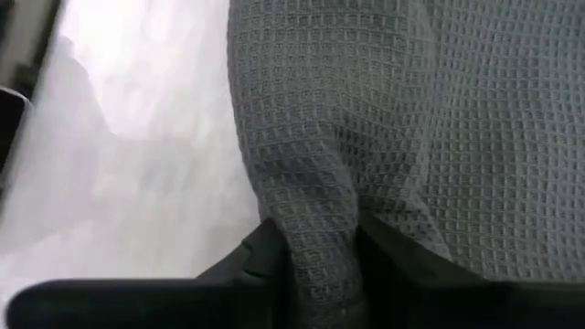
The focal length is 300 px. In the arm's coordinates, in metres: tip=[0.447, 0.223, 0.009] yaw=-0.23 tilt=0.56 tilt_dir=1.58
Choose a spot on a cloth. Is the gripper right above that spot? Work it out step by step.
Cloth: pixel (315, 242)
Spot straight below the gripper: (321, 215)
Error right in the picture ~ 0.000 m
Error up in the picture ~ -0.008 m
Picture right, in the arm's axes = (cos(yaw), sin(yaw)) = (cos(-0.23), sin(-0.23)) = (0.974, -0.228)
Picture up, in the arm's axes = (-sin(yaw), cos(yaw)) = (0.228, 0.974)
Move = error right * picture right + error up * picture up = 0.000 * (0.974, -0.228) + (-0.008) * (0.228, 0.974) = (-0.002, -0.008) m
Target = tip + move = (0.447, 0.223) + (-0.002, -0.008) = (0.445, 0.215) m
Distance to move = sqrt((-0.002)**2 + (-0.008)**2) = 0.008 m
Lined up (within 0.02 m)? 0.008 < 0.02, so yes
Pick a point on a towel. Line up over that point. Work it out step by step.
Towel: pixel (315, 210)
Spot straight below the gripper: (321, 215)
Error right in the picture ~ 0.000 m
Error up in the picture ~ 0.001 m
Picture right, in the arm's axes = (cos(yaw), sin(yaw)) = (cos(-0.23), sin(-0.23)) = (0.974, -0.228)
Picture up, in the arm's axes = (-sin(yaw), cos(yaw)) = (0.228, 0.974)
Move = error right * picture right + error up * picture up = 0.000 * (0.974, -0.228) + 0.001 * (0.228, 0.974) = (0.000, 0.001) m
Target = tip + move = (0.447, 0.223) + (0.000, 0.001) = (0.447, 0.224) m
Distance to move = sqrt(0.000**2 + 0.001**2) = 0.001 m
Lined up to begin with (within 0.02 m)? 0.001 < 0.02, so yes
